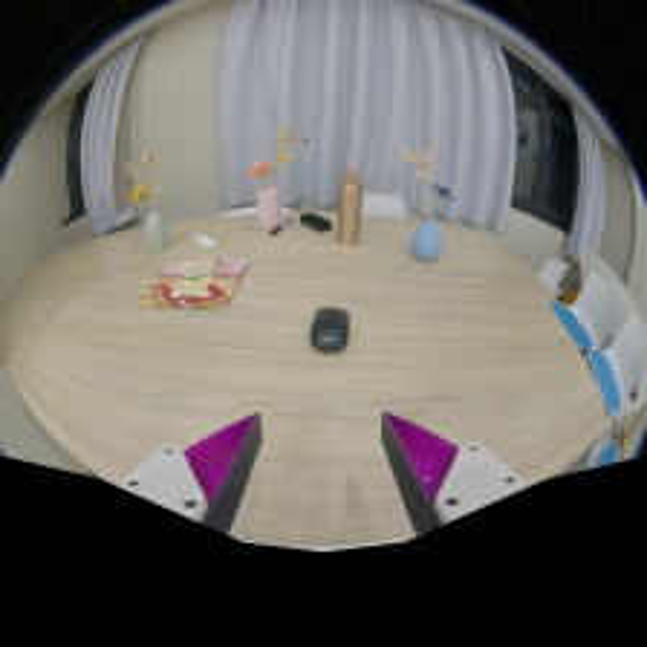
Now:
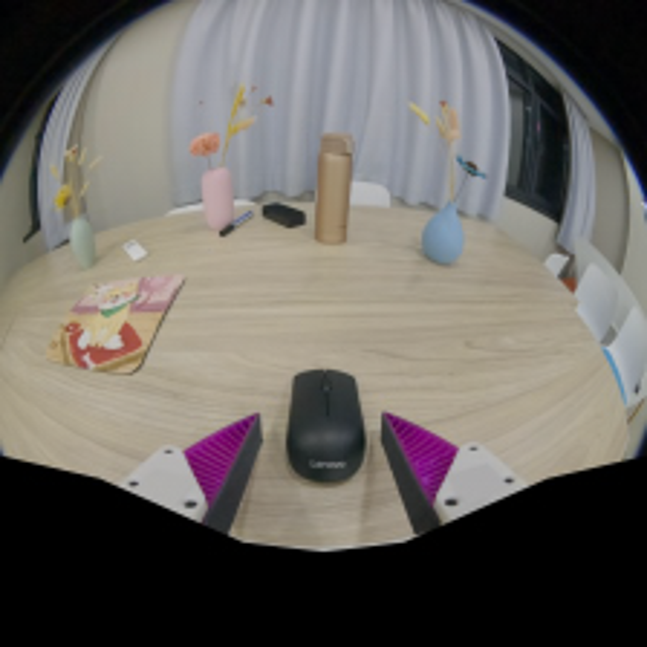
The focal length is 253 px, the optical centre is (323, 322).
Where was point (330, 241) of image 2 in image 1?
[347, 242]
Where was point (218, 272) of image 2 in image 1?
[272, 259]
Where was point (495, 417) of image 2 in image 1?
[434, 345]
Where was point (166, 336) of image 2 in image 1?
[242, 291]
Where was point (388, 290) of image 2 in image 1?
[380, 274]
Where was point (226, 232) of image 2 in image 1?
[275, 233]
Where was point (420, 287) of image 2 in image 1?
[402, 274]
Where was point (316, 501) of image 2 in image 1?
[321, 362]
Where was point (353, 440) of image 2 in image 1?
[342, 330]
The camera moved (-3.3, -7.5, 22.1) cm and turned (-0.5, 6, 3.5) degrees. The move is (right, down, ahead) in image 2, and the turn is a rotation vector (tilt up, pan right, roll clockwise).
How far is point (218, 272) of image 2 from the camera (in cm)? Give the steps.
Same point in image 1: (272, 259)
Lens distortion: too large to triangulate
Depth by eye ≈ 37.8 cm
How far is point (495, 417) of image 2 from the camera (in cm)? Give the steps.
Same point in image 1: (434, 345)
Lens distortion: too large to triangulate
Depth by eye ≈ 20.9 cm
